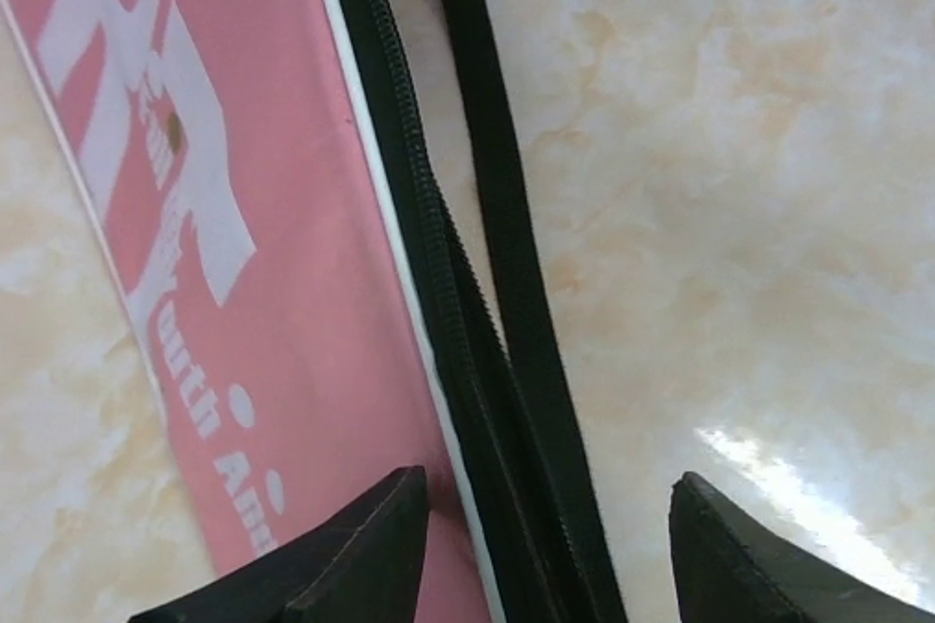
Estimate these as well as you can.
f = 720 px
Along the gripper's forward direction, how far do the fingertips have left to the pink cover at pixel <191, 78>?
Around 0.114 metres to go.
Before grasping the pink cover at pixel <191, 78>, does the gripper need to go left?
yes
